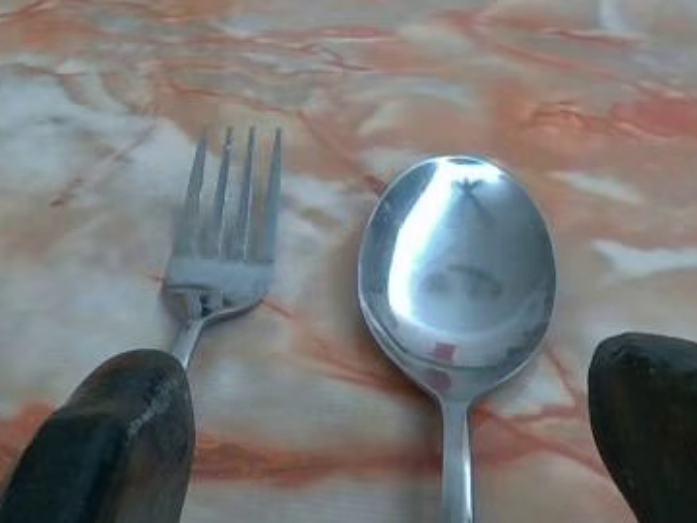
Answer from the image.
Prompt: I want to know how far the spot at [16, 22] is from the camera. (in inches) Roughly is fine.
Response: About 11 in.

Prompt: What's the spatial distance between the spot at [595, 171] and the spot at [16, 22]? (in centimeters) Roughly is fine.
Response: About 21 cm.

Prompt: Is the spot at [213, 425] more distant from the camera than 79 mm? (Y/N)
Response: Y.

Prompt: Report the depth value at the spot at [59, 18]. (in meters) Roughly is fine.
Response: About 0.29 m.

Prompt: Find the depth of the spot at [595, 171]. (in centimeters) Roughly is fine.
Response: About 21 cm.

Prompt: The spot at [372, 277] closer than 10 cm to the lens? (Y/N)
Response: N.

